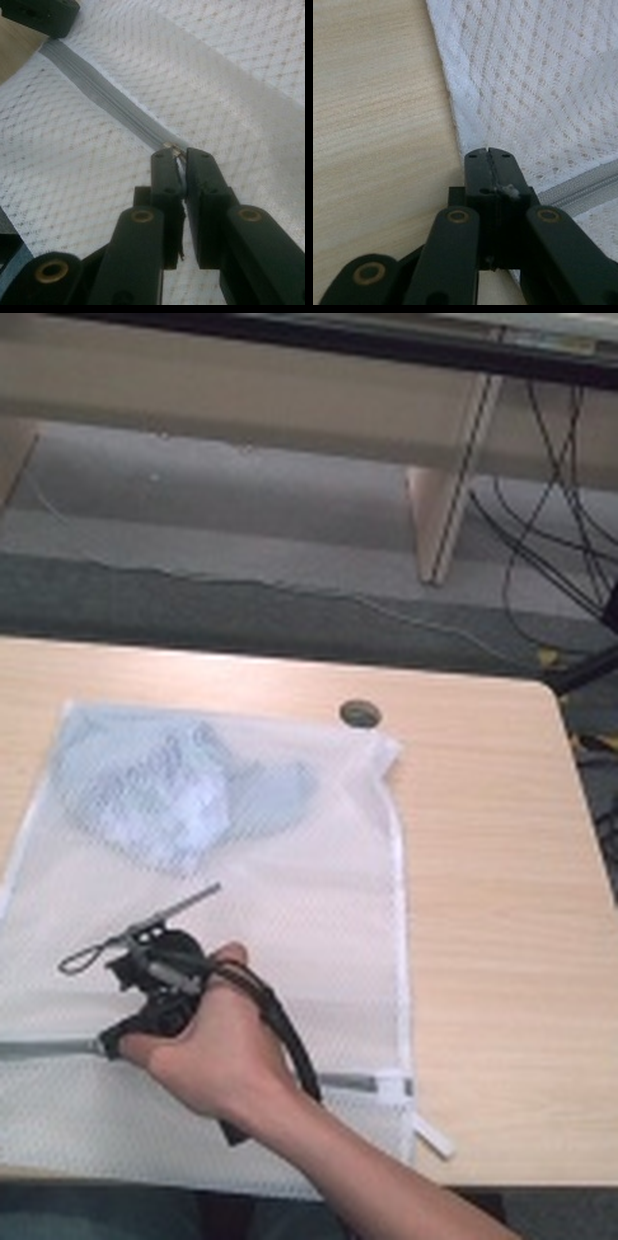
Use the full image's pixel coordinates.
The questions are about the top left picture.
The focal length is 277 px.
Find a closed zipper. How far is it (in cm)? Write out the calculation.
Pixel: (108, 96)
Endpoints: (103, 110), (119, 90)
Size in the image = sqrt((119 - 103)**2 + (110 - 90)**2) = 26 px
True size ~ 1.5 cm
Distance from the camera = focal length * true size / size in the image = 277 * 1.5 / 26 = 16.0 cm
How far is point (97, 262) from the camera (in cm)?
6.4
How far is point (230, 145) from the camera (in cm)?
14.1
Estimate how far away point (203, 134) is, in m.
0.146
